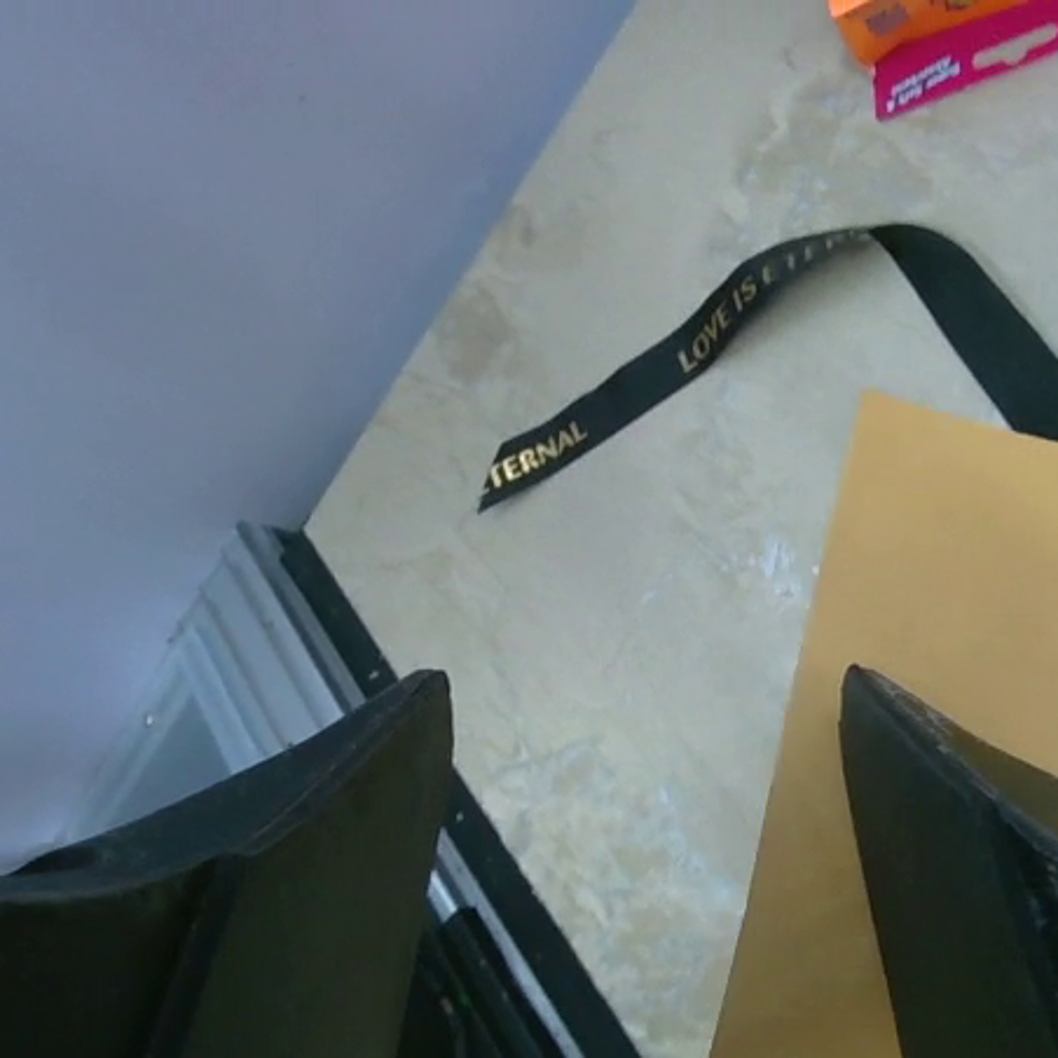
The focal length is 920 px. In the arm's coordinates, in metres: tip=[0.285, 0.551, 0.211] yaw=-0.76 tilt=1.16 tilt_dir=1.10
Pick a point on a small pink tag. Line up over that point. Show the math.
Small pink tag: pixel (986, 47)
Going straight down, the gripper lands at: (968, 723)
Error right in the picture ≈ 0.029 m
Error up in the picture ≈ 0.231 m
Picture right, in the arm's axes = (cos(yaw), sin(yaw)) = (cos(-0.76), sin(-0.76)) = (0.725, -0.689)
Picture up, in the arm's axes = (-sin(yaw), cos(yaw)) = (0.689, 0.725)
Move = error right * picture right + error up * picture up = 0.029 * (0.725, -0.689) + 0.231 * (0.689, 0.725) = (0.180, 0.147) m
New position = tip + move = (0.285, 0.551) + (0.180, 0.147) = (0.465, 0.698) m
Length of the move = sqrt(0.180^2 + 0.147^2) = 0.232 m
Lined up before moving (within 0.02 m)? 0.232 >= 0.02, so no
